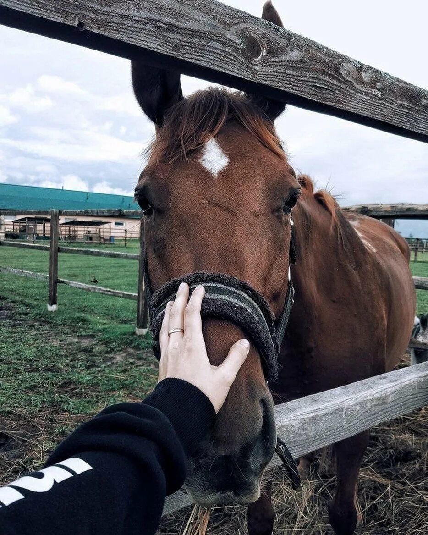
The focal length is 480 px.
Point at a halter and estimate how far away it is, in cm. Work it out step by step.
Position in the image: (239, 314)
Edge pixels: (145, 254), (299, 483)
Size in pixels = sqrt((299 - 145)**2 + (483 - 254)**2) = 276 px
Physical size ~ 40.0 cm
Distance = focal length * physical size / size in pixels = 480 * 40.0 / 276 = 69.6 cm
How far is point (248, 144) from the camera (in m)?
0.87
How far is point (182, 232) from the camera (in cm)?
78.7
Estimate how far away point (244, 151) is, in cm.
85.2
